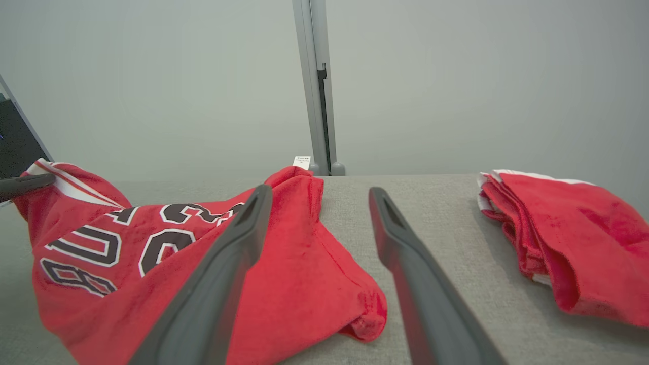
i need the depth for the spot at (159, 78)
Depth: 634 mm.

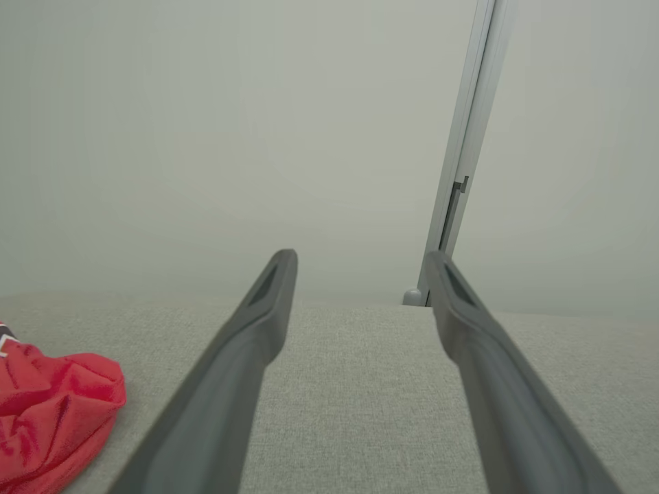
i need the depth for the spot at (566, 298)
Depth: 735 mm.

